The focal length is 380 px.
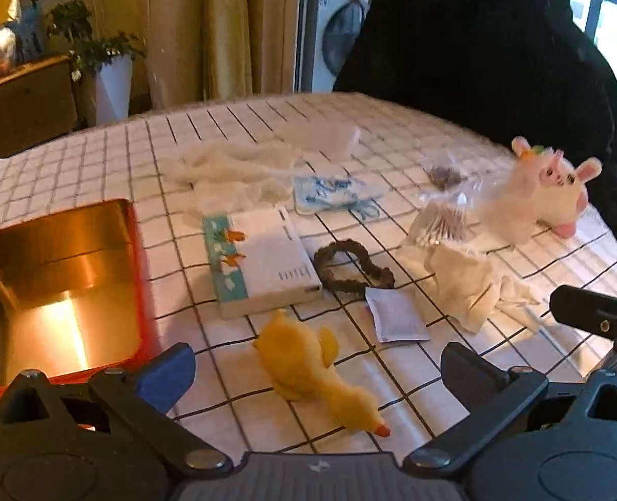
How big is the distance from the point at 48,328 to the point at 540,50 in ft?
3.010

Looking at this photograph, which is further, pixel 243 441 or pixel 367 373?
pixel 367 373

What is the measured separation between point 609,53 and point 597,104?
6.060 ft

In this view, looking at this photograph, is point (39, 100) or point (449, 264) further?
point (39, 100)

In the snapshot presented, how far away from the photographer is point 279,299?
0.298m

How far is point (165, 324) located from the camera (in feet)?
0.937

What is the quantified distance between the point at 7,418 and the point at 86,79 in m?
1.726

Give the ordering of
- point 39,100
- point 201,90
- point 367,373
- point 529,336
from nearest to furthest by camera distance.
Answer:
point 367,373, point 529,336, point 39,100, point 201,90

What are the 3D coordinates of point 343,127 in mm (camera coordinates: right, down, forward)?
(50, -181, 547)

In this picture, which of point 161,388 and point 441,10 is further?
point 441,10

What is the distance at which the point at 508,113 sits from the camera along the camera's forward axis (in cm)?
67.0

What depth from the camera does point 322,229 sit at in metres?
0.388

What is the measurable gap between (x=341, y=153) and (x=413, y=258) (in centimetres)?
22.0

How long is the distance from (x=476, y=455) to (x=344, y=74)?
0.954 m

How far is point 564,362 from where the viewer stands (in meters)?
0.267

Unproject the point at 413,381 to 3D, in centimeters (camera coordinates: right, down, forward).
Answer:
(7.5, 9.3, 25.6)

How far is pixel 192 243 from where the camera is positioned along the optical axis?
0.360 meters

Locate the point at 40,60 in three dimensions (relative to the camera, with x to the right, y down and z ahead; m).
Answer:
(-1.183, -0.834, 1.227)

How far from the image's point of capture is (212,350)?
269mm

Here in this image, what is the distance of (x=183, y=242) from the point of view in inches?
14.21

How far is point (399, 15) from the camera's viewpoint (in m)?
0.743

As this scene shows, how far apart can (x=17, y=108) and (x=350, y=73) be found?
1.334m

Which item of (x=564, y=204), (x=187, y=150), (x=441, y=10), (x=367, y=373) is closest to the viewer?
(x=367, y=373)
